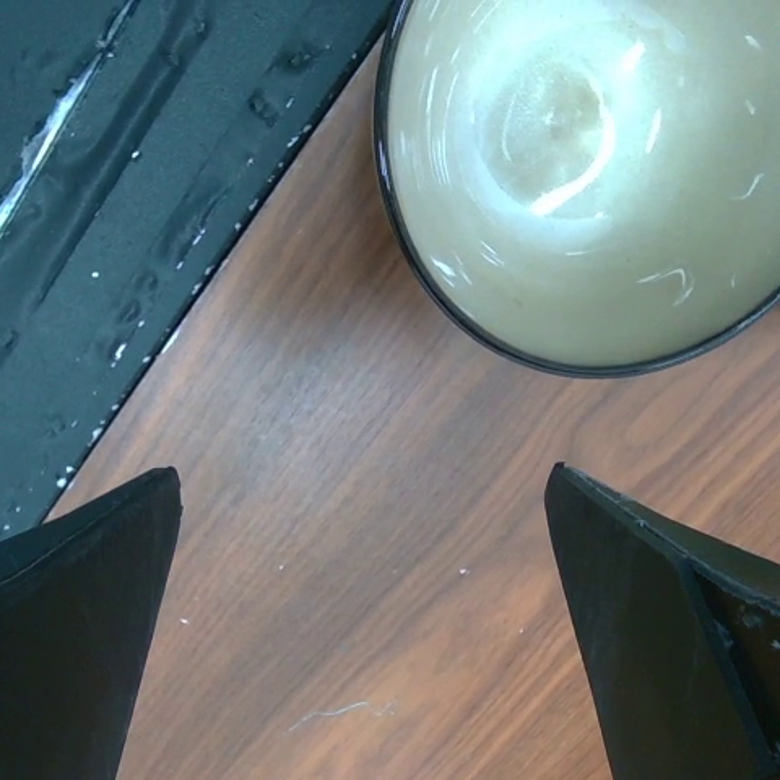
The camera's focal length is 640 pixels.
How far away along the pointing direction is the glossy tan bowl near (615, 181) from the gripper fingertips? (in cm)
10.5 cm.
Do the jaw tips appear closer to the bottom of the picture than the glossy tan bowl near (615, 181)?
Yes.
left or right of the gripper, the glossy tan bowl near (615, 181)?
Right.
